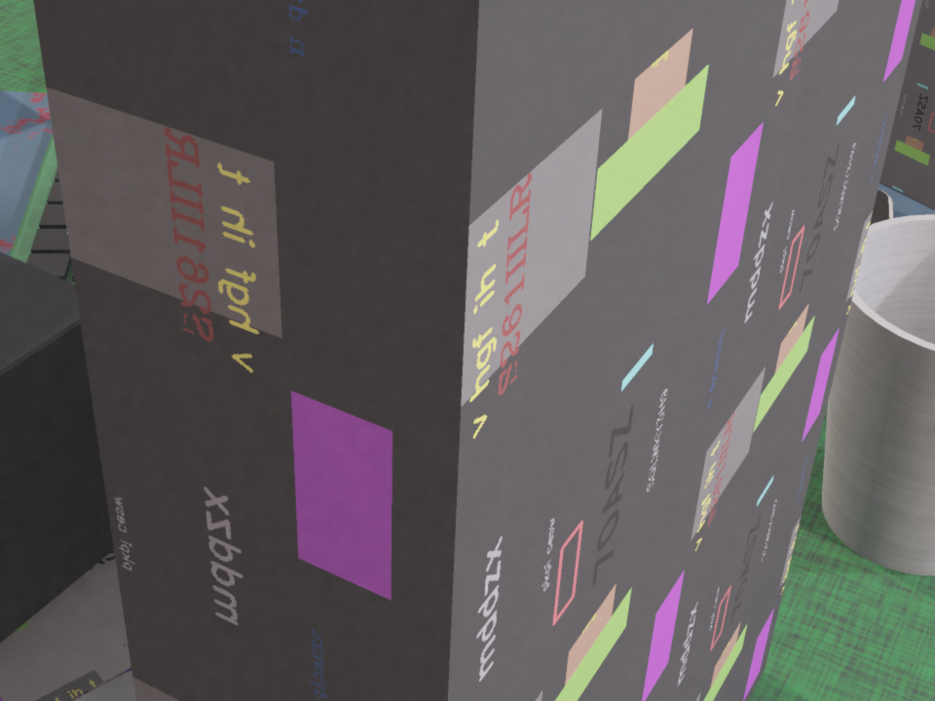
Query: depth from camera for the spot at column 263, row 180
Roughly is fine.
Result: roughly 150 millimetres
Query: Depth reading at the spot at column 123, row 18? Roughly is fine.
Result: roughly 148 millimetres
Query: Identify whichever of the spot at column 521, row 338 and the spot at column 922, row 6 lies farther from the camera.
Result: the spot at column 922, row 6
Query: Can you tell me which is farther away, the spot at column 49, row 267 or the spot at column 227, row 647?
Result: the spot at column 49, row 267
Query: Report the depth value at the spot at column 109, row 281. Roughly is fine.
Result: roughly 171 millimetres
Query: Kindly provide the distance between the spot at column 521, row 338 and the spot at column 49, row 267. Roughly is fine.
Result: roughly 435 millimetres
